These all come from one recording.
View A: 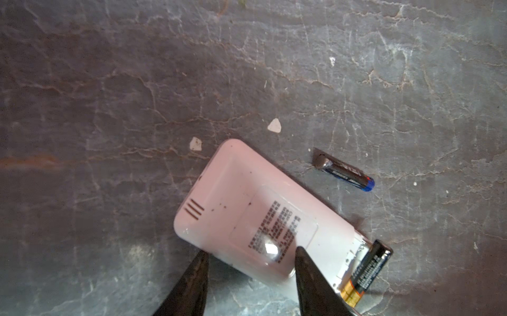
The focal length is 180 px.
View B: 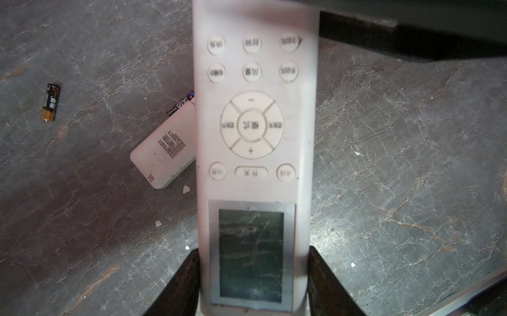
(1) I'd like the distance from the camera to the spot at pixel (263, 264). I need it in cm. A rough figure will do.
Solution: 8
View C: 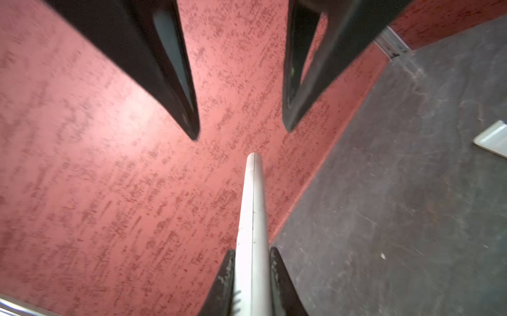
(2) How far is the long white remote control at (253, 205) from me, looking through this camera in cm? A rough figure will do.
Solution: 11
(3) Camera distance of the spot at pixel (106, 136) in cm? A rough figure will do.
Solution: 47
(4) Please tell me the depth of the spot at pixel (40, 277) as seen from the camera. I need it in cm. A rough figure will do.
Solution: 51
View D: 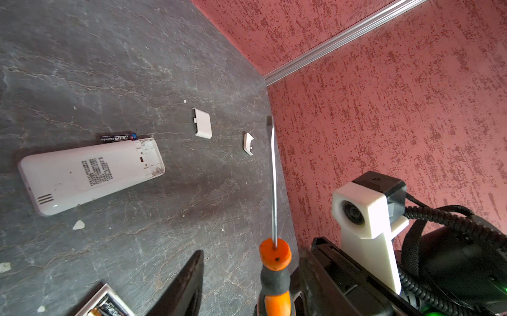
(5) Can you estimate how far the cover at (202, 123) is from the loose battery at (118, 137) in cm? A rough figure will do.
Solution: 16
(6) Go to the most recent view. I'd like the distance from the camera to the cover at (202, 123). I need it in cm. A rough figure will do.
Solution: 37
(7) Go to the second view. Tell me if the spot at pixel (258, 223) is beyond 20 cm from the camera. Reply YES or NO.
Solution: NO.
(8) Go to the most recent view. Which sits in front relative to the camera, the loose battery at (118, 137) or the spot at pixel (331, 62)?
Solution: loose battery at (118, 137)
